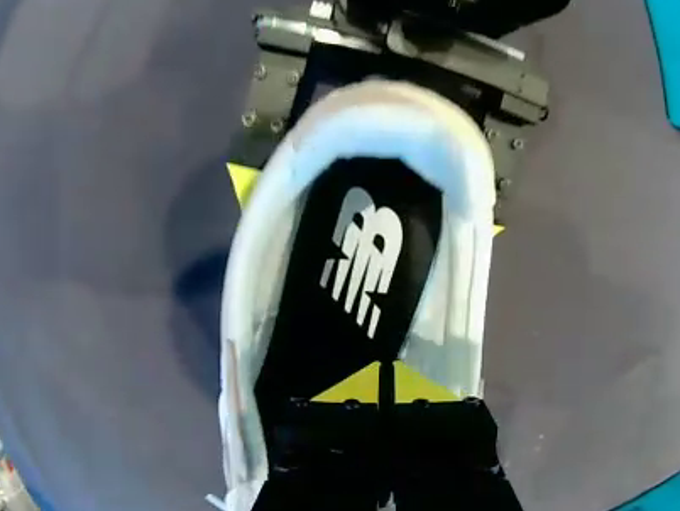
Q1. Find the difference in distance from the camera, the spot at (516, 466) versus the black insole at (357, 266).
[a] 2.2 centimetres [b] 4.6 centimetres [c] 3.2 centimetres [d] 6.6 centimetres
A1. d

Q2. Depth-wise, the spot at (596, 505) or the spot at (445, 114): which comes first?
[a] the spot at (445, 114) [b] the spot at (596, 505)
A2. a

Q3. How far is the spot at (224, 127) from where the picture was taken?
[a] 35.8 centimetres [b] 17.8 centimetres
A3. b

